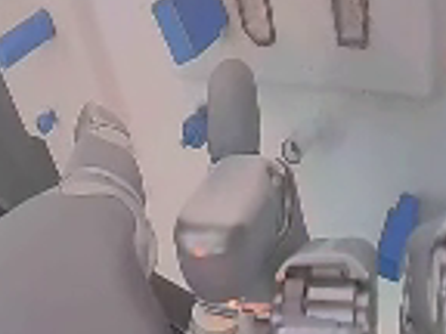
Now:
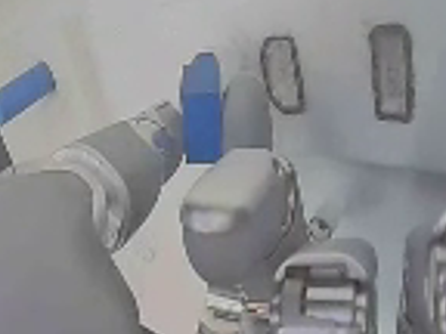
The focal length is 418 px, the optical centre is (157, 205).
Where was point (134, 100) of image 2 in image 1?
[127, 40]
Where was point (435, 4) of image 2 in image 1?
out of view
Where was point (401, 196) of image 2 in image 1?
[364, 122]
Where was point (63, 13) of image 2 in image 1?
out of view
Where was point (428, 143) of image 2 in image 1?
[385, 68]
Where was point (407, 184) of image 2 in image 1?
[368, 108]
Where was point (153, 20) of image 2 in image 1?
out of view
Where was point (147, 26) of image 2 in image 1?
out of view
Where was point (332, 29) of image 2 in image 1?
out of view
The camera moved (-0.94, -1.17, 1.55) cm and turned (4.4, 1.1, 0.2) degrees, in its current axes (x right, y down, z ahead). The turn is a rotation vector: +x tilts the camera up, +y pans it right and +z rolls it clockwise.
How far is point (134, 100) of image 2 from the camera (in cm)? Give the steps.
Same point in image 1: (127, 40)
Lens distortion: too large to triangulate
Estimated depth ≈ 20.6 cm
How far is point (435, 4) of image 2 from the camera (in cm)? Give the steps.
Same point in image 1: out of view, so can't triangulate
Estimated depth ≈ 8.8 cm
